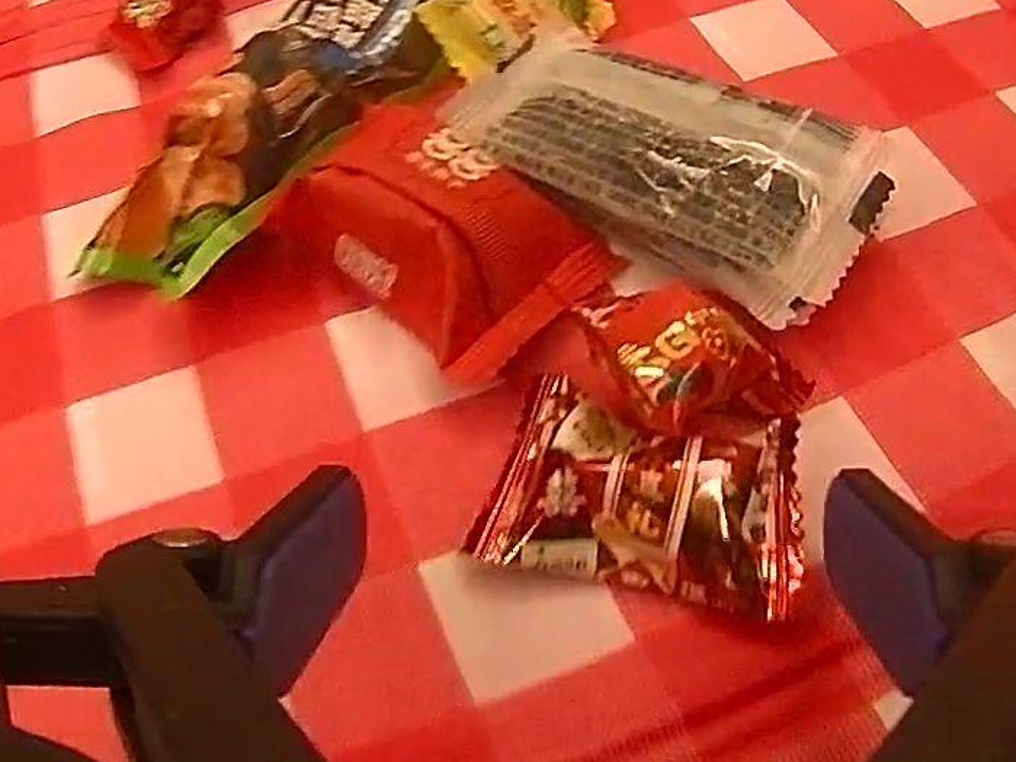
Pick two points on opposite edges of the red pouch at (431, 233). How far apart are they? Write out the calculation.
Actual size: about 5.5 cm
Edges: (332, 150), (552, 333)
Size in pixels = sqrt((552 - 332)^2 + (333 - 150)^2) = 286 px
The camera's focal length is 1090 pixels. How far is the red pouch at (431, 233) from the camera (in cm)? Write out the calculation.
Depth = focal length * actual size / size in pixels = 1090 * 5.5 / 286 = 21.0 cm
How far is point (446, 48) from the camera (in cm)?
24.0
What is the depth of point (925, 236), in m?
0.22
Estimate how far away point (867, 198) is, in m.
0.20
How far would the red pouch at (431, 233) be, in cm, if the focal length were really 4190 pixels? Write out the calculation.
Depth = focal length * actual size / size in pixels = 4190 * 5.5 / 286 = 80.6 cm
